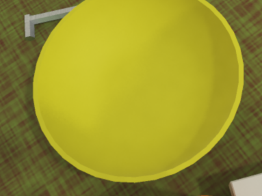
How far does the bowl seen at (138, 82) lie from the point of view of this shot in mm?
255

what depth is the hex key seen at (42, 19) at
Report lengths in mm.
290

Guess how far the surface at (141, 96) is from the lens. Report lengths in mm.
251

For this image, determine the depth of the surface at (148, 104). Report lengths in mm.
248

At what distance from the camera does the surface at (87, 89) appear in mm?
259

